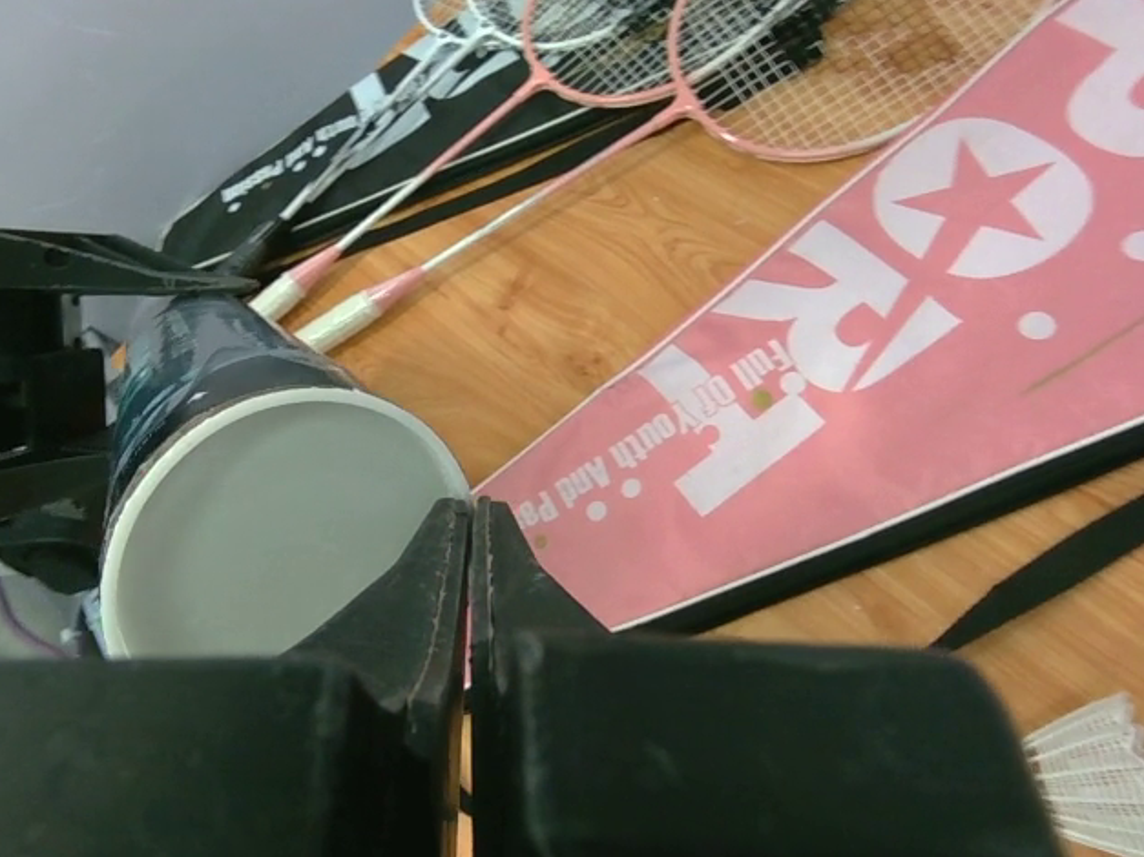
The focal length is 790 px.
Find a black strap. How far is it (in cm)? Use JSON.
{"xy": [1123, 531], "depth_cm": 34.7}
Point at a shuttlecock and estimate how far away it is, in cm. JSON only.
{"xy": [1106, 795], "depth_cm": 28.3}
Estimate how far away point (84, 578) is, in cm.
50.5
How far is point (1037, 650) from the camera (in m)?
0.348
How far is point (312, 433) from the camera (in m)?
0.142
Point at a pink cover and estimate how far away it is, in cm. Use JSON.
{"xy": [989, 312], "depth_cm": 40.5}
